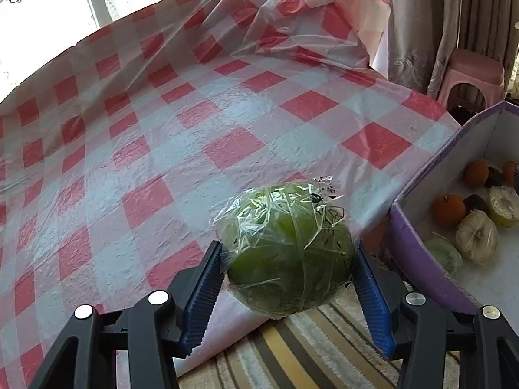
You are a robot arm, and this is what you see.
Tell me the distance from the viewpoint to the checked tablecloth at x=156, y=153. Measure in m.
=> About 0.313 meters.
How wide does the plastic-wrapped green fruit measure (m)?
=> About 0.052 meters.
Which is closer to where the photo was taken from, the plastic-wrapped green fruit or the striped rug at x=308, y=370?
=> The plastic-wrapped green fruit.
